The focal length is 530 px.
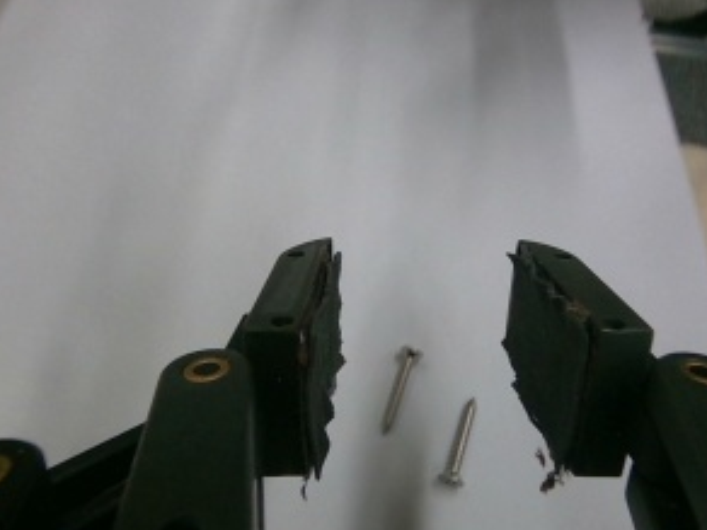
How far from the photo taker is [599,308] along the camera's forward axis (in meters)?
0.077

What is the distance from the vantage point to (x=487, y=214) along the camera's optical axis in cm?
18.0

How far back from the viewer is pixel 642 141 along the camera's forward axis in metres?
0.197

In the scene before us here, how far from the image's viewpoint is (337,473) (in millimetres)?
140

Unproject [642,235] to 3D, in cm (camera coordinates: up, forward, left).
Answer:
(1.0, 17.8, -10.0)

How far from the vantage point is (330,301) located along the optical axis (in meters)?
0.094

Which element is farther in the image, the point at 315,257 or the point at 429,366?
the point at 429,366

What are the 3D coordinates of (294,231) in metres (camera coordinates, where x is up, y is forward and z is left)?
(0.011, 0.175, 0.019)

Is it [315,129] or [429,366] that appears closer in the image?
[429,366]

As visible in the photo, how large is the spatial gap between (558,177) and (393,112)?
6.6 centimetres

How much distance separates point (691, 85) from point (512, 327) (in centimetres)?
127.6

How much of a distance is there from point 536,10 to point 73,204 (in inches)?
8.03

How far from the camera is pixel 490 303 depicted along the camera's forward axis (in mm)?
165

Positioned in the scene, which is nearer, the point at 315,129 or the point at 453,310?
the point at 453,310

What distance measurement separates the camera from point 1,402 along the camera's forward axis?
147 millimetres

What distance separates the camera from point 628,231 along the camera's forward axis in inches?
7.02

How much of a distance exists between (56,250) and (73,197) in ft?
0.067

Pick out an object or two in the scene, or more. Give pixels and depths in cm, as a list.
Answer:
- white sheet (163, 158): 18.7 cm
